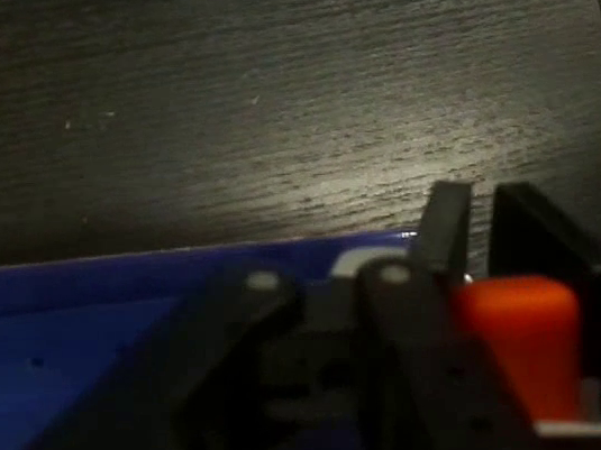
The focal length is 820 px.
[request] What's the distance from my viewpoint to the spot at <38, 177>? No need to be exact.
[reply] I'd estimate 32 cm.
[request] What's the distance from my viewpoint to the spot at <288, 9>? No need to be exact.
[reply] I'd estimate 33 cm.
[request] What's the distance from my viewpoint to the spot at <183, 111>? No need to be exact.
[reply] I'd estimate 33 cm.
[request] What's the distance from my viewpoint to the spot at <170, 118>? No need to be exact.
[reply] I'd estimate 33 cm.
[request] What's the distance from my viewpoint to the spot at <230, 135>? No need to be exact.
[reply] I'd estimate 33 cm.
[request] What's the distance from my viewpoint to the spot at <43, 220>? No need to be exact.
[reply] I'd estimate 32 cm.
